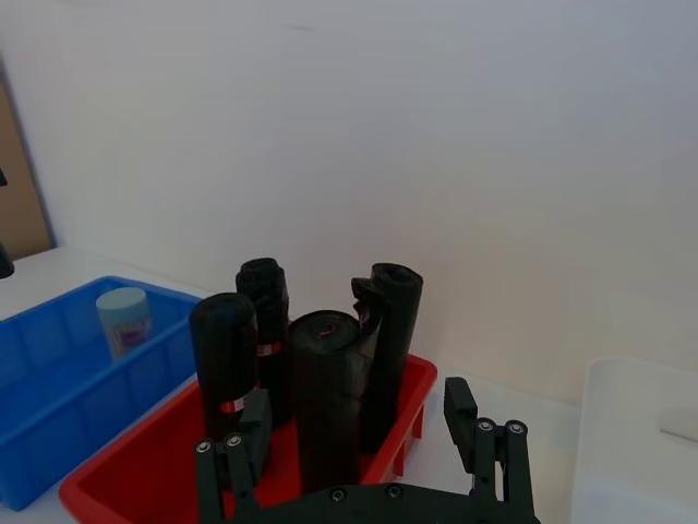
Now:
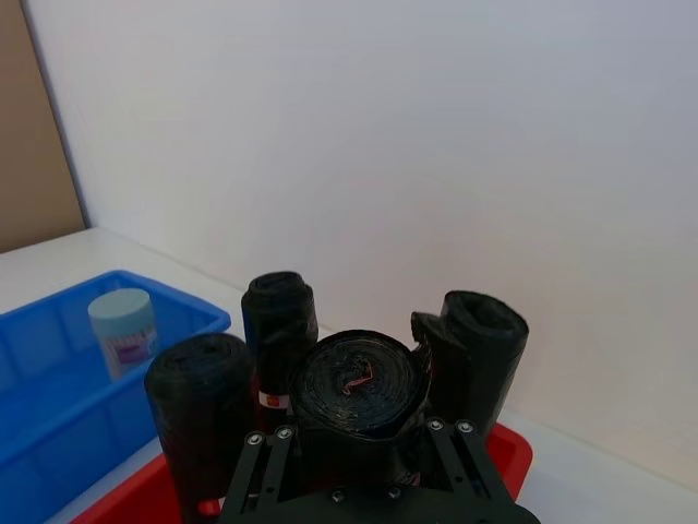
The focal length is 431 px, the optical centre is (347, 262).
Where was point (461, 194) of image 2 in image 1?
[384, 202]
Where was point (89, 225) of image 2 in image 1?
[56, 244]
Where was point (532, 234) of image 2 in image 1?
[434, 227]
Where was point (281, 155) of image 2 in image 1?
[246, 176]
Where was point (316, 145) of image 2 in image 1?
[274, 168]
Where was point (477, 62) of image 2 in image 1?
[388, 111]
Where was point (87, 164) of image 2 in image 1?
[56, 187]
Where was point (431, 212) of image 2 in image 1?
[364, 216]
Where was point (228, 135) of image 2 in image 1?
[199, 161]
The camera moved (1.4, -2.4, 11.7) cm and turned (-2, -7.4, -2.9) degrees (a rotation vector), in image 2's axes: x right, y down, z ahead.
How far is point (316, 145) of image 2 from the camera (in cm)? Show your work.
Same point in image 1: (274, 168)
Lens distortion: small
With the camera's turn undone = (274, 168) rotated by (2, 7.4, 2.9) degrees = (335, 151)
Disparity in x = 335 - 316 = 19 px
Pixels from centre = 335 - 347 = -12 px
Depth = (focal length × move right - pixels from centre × move ahead) / disparity = (431 × 1.4 - (-12) × 11.7) / 19 = (603.4 - (-140.4)) / 19 = 743.8 / 19 = 39.1 cm
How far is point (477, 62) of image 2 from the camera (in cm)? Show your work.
Same point in image 1: (388, 111)
Lens distortion: small
With the camera's turn undone = (388, 111) rotated by (2, 7.4, 2.9) degrees = (454, 94)
Disparity in y = 94 - 62 = 32 px
Pixels from centre = 94 - 262 = -168 px
Depth = (focal length × move down - pixels from centre × move ahead) / disparity = (431 × (-2.4) - (-168) × 11.7) / 32 = (-1034.4 - (-1965.6)) / 32 = 931.2 / 32 = 29.1 cm
